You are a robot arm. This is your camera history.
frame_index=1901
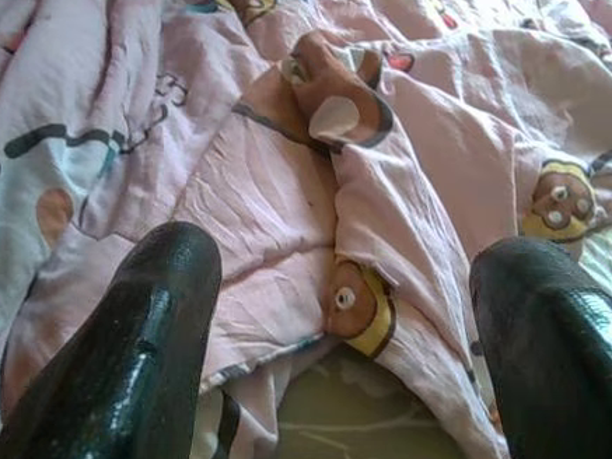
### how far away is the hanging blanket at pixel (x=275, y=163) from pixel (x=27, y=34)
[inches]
The distance is about 7.5 in.

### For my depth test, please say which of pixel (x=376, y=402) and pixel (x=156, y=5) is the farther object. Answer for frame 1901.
Pixel (x=156, y=5) is the more distant one.

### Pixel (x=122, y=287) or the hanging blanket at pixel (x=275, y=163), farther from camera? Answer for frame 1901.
The hanging blanket at pixel (x=275, y=163) is the more distant one.

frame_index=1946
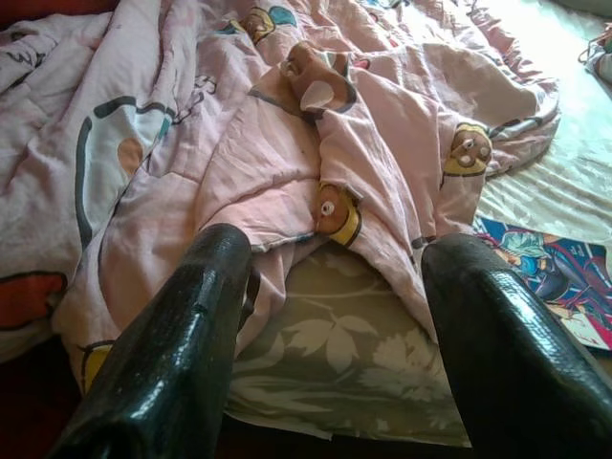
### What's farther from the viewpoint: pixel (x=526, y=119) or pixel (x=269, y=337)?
The farther one is pixel (x=526, y=119).

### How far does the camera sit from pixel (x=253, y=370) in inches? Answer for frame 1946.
Pixel (x=253, y=370) sits about 14.9 in away.

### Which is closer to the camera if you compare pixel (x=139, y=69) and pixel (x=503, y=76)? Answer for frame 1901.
Pixel (x=139, y=69) is closer.

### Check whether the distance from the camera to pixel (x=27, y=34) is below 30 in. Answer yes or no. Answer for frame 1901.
yes

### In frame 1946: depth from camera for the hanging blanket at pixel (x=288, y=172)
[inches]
I'd say 14.5 in.

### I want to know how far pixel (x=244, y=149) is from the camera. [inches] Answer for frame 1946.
Around 15.2 in.

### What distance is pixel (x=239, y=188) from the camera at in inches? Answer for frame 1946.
Close to 13.5 in.

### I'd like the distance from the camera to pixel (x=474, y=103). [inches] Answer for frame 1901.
The camera is 21.2 in from pixel (x=474, y=103).

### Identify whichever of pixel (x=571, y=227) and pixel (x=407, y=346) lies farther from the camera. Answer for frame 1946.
Pixel (x=571, y=227) is further.

